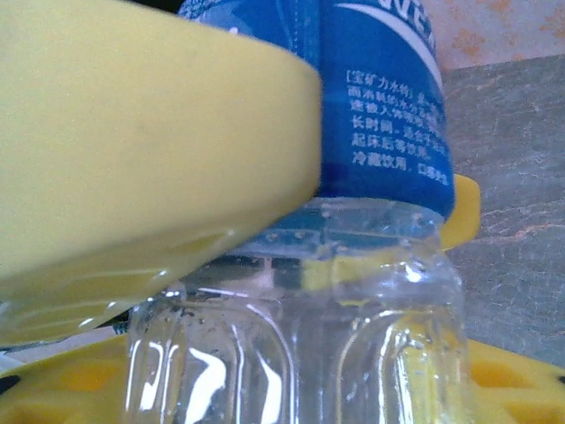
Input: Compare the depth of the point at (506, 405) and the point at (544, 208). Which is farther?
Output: point at (544, 208)
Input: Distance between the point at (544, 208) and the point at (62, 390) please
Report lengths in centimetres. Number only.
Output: 42
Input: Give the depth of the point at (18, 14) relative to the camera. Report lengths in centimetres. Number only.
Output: 3
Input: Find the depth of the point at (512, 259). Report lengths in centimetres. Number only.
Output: 34
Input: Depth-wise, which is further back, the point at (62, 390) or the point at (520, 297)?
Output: point at (520, 297)
